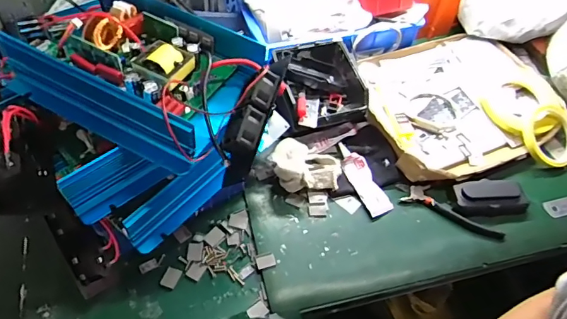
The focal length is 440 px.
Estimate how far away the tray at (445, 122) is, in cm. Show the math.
Opposite edges: (378, 129), (548, 82)
Actual size ≈ 28.9 cm
Apparent size = √((548 − 378)² + (129 − 82)²) = 176 px
Distance from the camera = focal length × actual size / apparent size = 440 × 28.9 / 176 = 72.2 cm
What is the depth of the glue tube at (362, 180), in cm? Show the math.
Opposite edges: (340, 142), (383, 214)
Actual size ≈ 12.3 cm
Apparent size = √((383 − 340)² + (214 − 142)²) = 84 px
Distance from the camera = focal length × actual size / apparent size = 440 × 12.3 / 84 = 64.4 cm
